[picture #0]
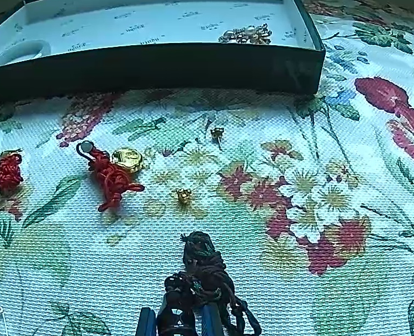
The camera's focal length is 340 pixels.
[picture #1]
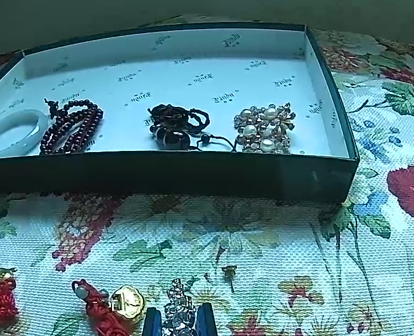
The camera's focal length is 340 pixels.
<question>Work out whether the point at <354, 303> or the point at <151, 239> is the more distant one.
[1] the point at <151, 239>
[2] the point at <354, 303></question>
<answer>[1] the point at <151, 239></answer>
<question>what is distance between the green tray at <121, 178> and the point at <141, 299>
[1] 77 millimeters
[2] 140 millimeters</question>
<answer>[1] 77 millimeters</answer>
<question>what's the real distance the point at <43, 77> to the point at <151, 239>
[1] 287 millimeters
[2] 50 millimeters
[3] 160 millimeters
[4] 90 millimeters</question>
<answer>[1] 287 millimeters</answer>
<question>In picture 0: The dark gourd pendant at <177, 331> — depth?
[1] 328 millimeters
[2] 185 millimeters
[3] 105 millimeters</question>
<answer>[3] 105 millimeters</answer>
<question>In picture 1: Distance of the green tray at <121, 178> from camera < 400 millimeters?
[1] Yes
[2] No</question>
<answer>[1] Yes</answer>
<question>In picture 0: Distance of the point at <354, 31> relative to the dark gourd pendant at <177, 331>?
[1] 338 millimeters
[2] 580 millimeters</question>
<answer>[1] 338 millimeters</answer>
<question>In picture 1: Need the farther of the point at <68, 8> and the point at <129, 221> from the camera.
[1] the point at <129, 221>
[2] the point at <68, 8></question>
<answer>[2] the point at <68, 8></answer>
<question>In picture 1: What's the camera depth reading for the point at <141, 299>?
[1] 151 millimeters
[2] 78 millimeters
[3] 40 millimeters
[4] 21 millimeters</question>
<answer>[1] 151 millimeters</answer>
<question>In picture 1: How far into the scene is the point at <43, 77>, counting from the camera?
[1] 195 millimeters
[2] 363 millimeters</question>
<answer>[2] 363 millimeters</answer>
